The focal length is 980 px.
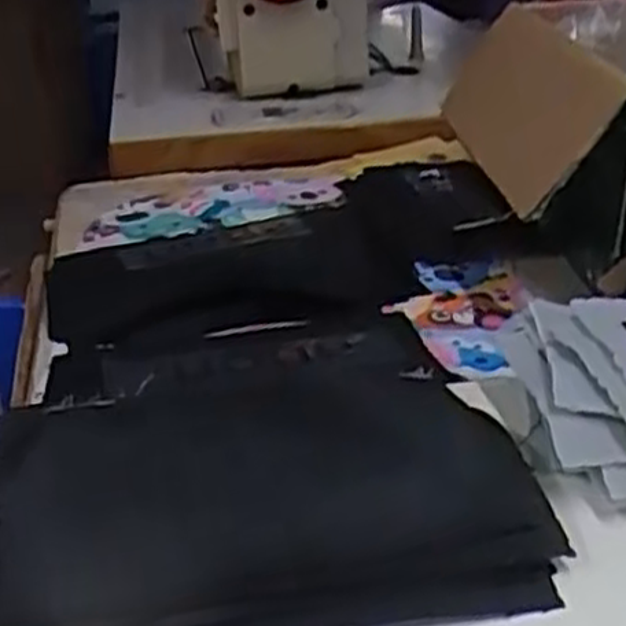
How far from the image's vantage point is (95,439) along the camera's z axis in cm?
42.3

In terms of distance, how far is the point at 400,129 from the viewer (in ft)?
3.295

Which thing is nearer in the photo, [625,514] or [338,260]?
[625,514]

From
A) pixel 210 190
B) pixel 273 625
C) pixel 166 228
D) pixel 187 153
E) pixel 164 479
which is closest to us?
pixel 273 625

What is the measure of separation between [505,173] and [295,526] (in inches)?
23.42

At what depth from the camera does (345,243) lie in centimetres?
71.3

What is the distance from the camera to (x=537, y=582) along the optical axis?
1.227 ft

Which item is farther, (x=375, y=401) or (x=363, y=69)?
(x=363, y=69)

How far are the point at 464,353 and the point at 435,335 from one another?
0.032 meters

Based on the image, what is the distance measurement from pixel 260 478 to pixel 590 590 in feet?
0.453

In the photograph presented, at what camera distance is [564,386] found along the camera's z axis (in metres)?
0.444

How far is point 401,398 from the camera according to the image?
470 millimetres

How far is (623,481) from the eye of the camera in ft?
1.362

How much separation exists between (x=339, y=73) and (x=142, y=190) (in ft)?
1.093

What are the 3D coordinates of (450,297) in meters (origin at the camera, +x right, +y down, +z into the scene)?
(0.097, -0.011, 0.696)

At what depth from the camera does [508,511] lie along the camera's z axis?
0.398 metres

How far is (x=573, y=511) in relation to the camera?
41.6 cm

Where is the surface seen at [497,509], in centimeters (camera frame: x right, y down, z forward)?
(7.6, 8.1, 40.1)

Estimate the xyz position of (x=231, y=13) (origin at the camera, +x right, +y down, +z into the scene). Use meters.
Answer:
(-0.092, -0.334, 1.114)

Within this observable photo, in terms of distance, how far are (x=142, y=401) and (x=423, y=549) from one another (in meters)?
0.147

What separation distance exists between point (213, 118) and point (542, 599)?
0.799 m

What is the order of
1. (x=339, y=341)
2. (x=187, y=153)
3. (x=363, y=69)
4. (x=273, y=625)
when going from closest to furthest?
(x=273, y=625) < (x=339, y=341) < (x=187, y=153) < (x=363, y=69)
